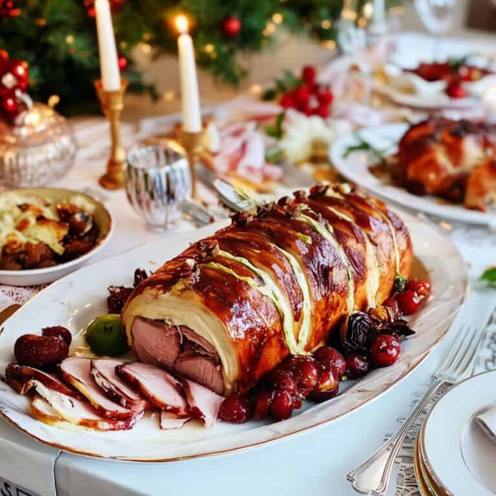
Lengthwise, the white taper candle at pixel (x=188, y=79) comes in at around 13.2 centimeters.
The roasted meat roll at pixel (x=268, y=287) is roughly 12.8 centimeters across.
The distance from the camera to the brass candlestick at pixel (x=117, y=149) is 124.6 centimeters.
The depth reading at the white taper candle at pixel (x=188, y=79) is 114.0 centimeters.
